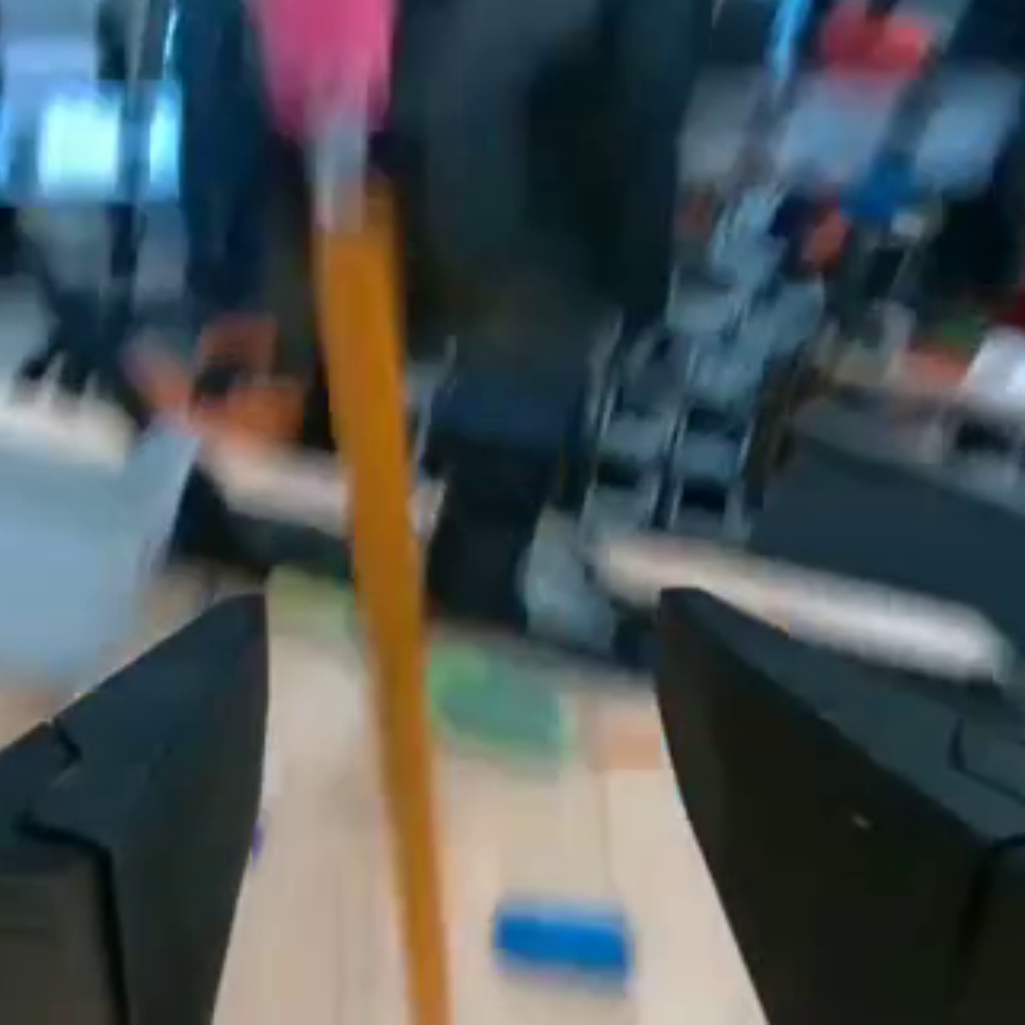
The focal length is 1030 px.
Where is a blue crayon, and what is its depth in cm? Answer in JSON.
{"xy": [563, 940], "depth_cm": 37.4}
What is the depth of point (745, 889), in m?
0.085
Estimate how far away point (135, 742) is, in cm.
7.1
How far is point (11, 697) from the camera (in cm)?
44.1
